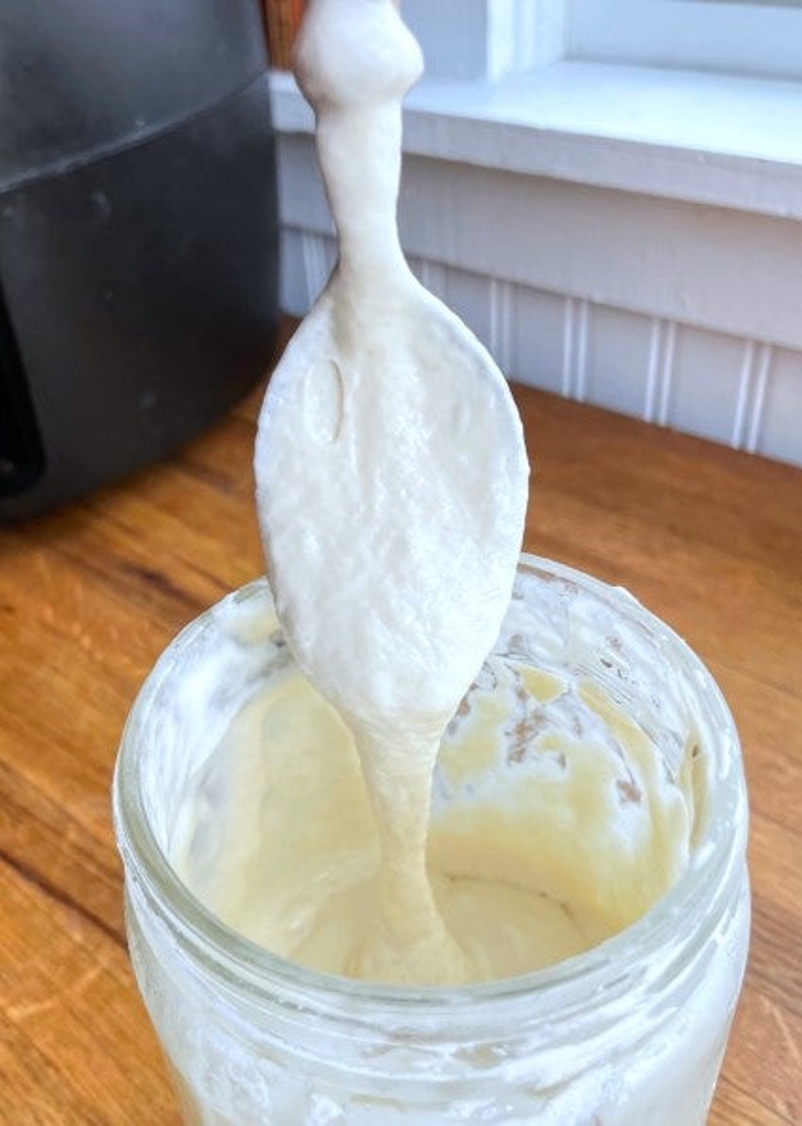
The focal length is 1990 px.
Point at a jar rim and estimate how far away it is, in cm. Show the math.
Position in the image: (425, 1000)
Edge pixels: (148, 893), (742, 819)
Span in the image = √((742 - 148)² + (893 - 819)²) = 599 px
Actual span ≈ 8.2 cm
Distance = focal length × actual span / span in the image = 1990 × 8.2 / 599 = 27.2 cm
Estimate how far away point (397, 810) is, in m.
0.308
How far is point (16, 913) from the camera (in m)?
0.369
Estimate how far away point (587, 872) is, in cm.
36.0
